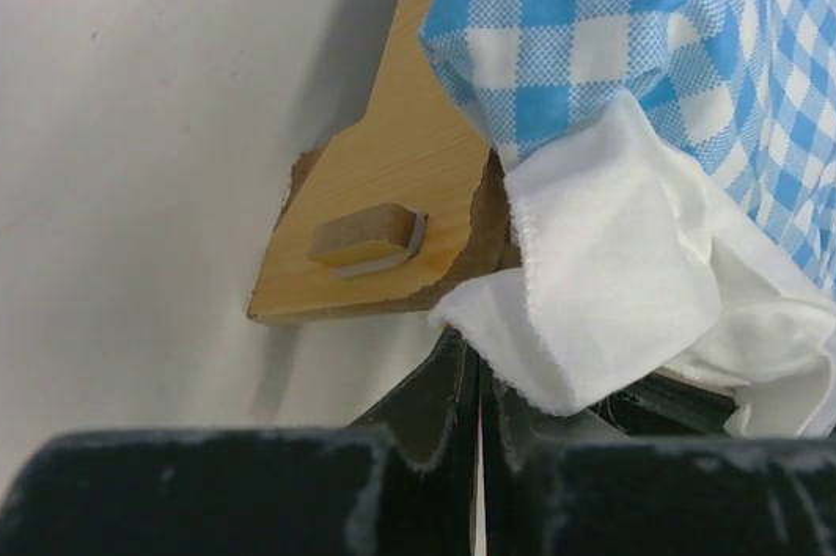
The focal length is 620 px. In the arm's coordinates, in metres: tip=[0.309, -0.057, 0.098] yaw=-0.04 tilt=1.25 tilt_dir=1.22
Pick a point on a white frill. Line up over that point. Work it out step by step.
White frill: at (605, 255)
Where the gripper would land: (478, 316)
Offset right in the picture ≈ -0.016 m, after correcting for the viewing angle (in raw pixels, the point is right of the landing spot)
Offset up in the picture ≈ 0.004 m
Picture right, in the arm's axes = (cos(yaw), sin(yaw)) = (cos(-0.04), sin(-0.04)) = (0.999, -0.040)
Picture up, in the arm's axes = (-sin(yaw), cos(yaw)) = (0.040, 0.999)
Move = offset right · picture right + offset up · picture up = -0.016 · (0.999, -0.040) + 0.004 · (0.040, 0.999) = (-0.016, 0.005) m
New position = tip + move = (0.309, -0.057) + (-0.016, 0.005) = (0.293, -0.052) m
Distance to move = √((-0.016)² + 0.005²) = 0.017 m
Lined up before the move (within 0.02 m)? 0.017 < 0.02, so yes
